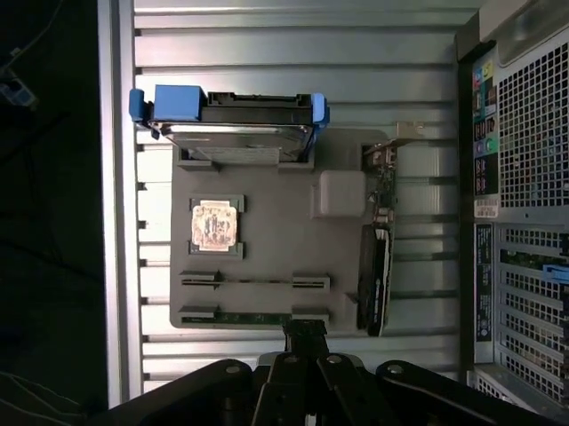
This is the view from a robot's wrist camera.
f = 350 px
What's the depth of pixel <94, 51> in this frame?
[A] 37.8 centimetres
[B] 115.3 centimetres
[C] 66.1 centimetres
B
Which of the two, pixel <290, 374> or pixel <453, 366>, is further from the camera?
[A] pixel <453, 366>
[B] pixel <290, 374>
A
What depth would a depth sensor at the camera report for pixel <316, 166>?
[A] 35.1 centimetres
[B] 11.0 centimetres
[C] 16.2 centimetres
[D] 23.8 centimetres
A
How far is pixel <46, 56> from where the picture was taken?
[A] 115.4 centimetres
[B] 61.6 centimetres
A
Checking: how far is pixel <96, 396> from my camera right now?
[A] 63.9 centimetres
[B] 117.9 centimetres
B
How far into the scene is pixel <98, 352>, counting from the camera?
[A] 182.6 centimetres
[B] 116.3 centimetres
B
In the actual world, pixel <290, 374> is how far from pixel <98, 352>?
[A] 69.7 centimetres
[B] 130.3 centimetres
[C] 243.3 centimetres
B
